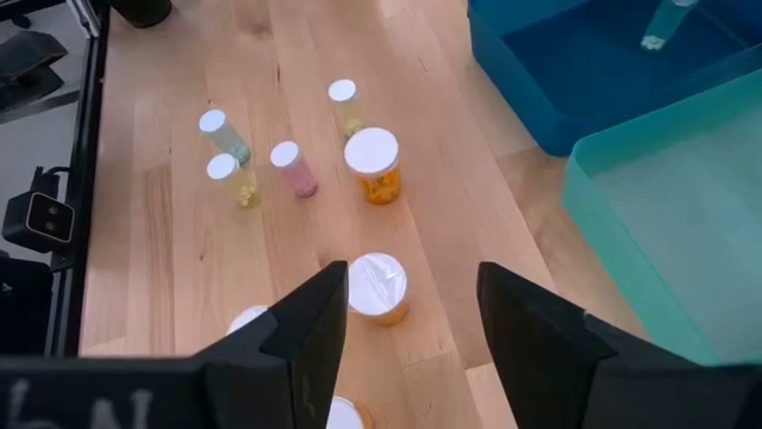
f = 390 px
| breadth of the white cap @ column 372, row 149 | 1.8 inches |
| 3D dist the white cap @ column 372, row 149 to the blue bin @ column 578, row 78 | 9.6 inches |
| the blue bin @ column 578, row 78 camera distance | 15.8 inches |
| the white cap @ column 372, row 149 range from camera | 12.7 inches |
